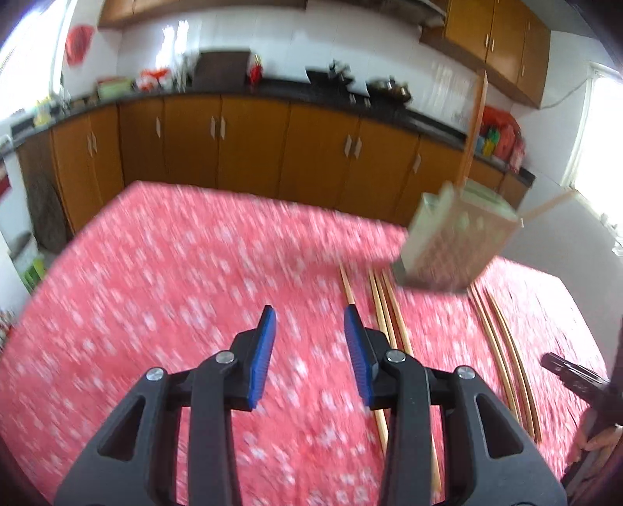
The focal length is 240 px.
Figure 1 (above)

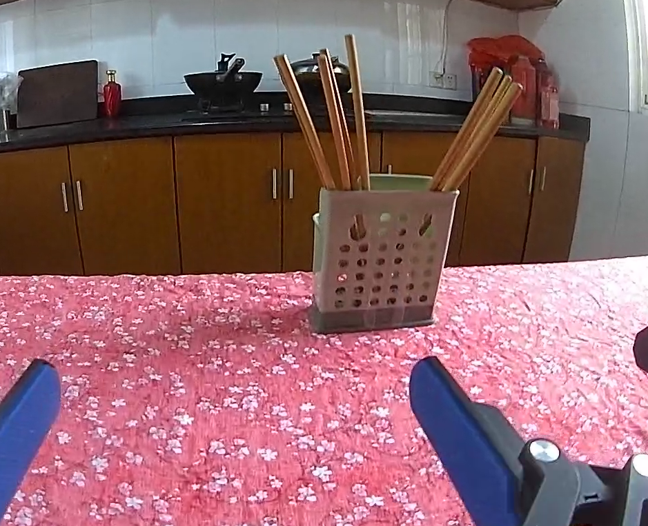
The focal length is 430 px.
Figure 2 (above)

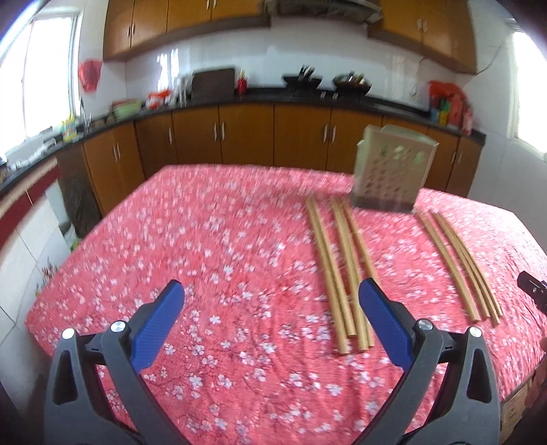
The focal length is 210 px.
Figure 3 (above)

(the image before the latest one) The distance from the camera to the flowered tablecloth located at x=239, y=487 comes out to 234 mm.
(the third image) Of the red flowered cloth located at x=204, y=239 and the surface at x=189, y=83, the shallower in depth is the red flowered cloth located at x=204, y=239.
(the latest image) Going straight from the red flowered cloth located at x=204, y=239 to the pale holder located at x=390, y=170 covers 305 mm.
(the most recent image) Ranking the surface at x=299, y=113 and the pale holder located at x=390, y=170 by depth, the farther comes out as the surface at x=299, y=113.
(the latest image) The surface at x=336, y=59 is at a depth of 1389 mm.
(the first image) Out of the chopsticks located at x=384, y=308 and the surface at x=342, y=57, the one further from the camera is the surface at x=342, y=57.
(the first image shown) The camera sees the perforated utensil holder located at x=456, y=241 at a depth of 238 mm.
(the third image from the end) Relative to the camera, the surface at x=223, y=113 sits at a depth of 1077 mm.
